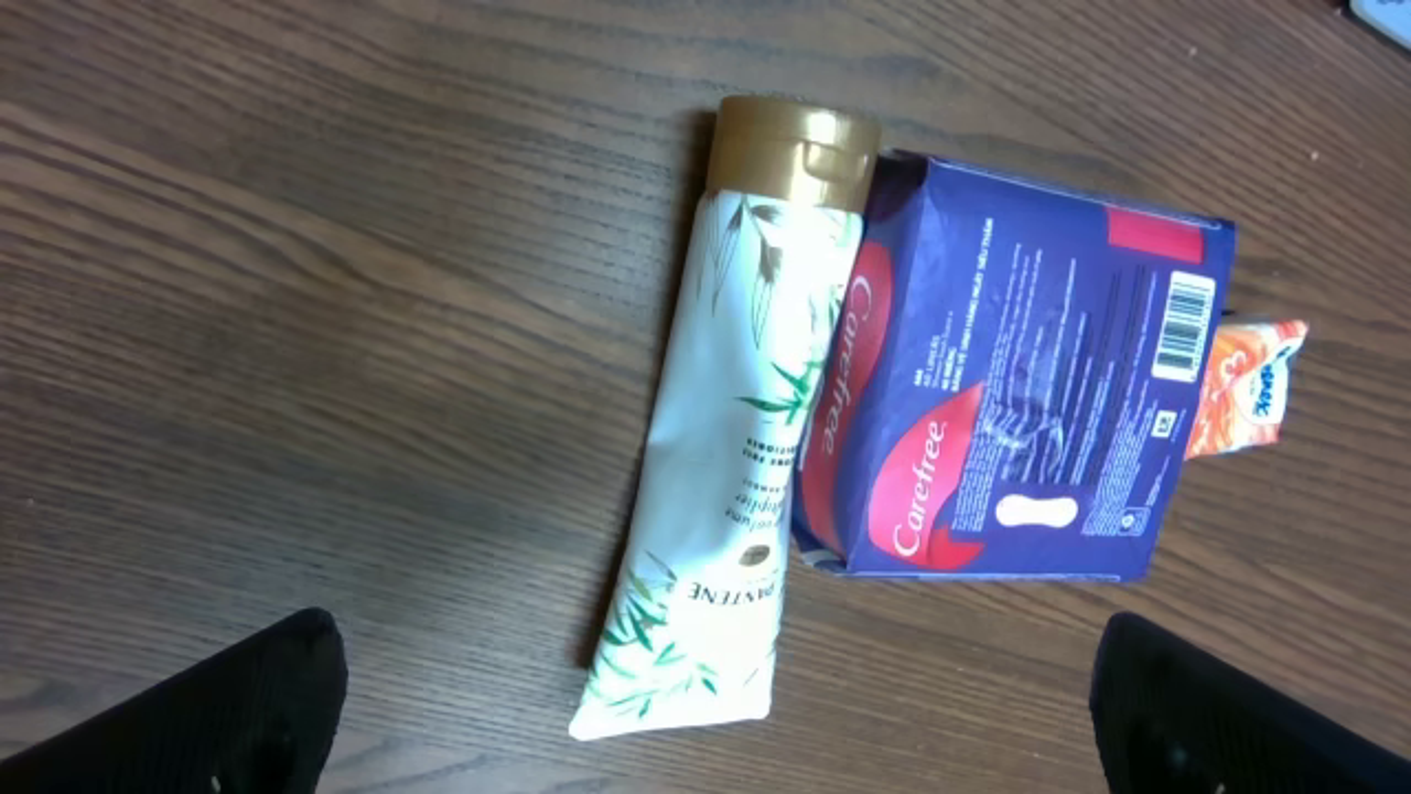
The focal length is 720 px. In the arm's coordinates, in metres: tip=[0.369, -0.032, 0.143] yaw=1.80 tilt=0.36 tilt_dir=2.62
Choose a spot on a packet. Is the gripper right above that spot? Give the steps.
Packet: pixel (993, 455)
Spot straight below the gripper: (594, 414)
Error right in the image ≈ 0.110 m
Error up in the image ≈ -0.004 m
Image right, in the arm's axes = (cos(yaw), sin(yaw)) = (cos(1.80), sin(1.80)) = (-0.227, 0.974)
Image up, in the arm's axes = (-sin(yaw), cos(yaw)) = (-0.974, -0.227)
Move = error right · image right + error up · image up = 0.110 · (-0.227, 0.974) + (-0.004) · (-0.974, -0.227) = (-0.021, 0.108) m
Goal = tip + move = (0.369, -0.032) + (-0.021, 0.108) = (0.348, 0.076) m
Length of the move = √((-0.021)² + 0.108²) = 0.110 m
Lined up (within 0.02 m)? 0.110 ≥ 0.02, so no
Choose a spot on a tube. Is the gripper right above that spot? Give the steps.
Tube: pixel (684, 660)
Spot straight below the gripper: (594, 414)
Error right in the image ≈ 0.024 m
Error up in the image ≈ -0.076 m
Image right, in the arm's axes = (cos(yaw), sin(yaw)) = (cos(1.80), sin(1.80)) = (-0.227, 0.974)
Image up, in the arm's axes = (-sin(yaw), cos(yaw)) = (-0.974, -0.227)
Move = error right · image right + error up · image up = 0.024 · (-0.227, 0.974) + (-0.076) · (-0.974, -0.227) = (0.069, 0.041) m
Goal = tip + move = (0.369, -0.032) + (0.069, 0.041) = (0.438, 0.009) m
Length of the move = √(0.069² + 0.041²) = 0.080 m
Lined up (within 0.02 m)? 0.080 ≥ 0.02, so no
